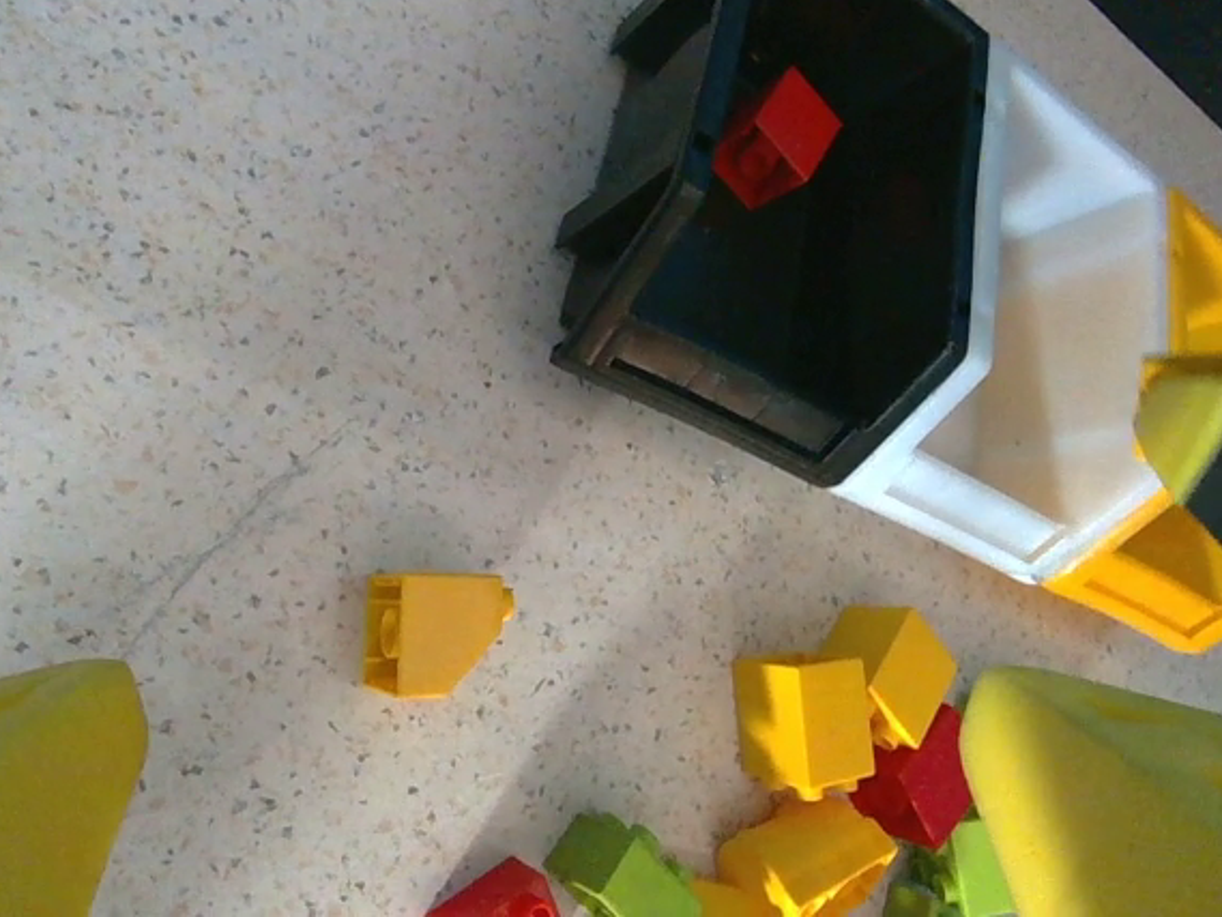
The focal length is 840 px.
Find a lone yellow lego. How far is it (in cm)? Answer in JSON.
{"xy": [432, 632], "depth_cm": 21.7}
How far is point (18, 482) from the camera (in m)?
0.206
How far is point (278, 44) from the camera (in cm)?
26.3
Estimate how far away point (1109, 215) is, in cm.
37.0
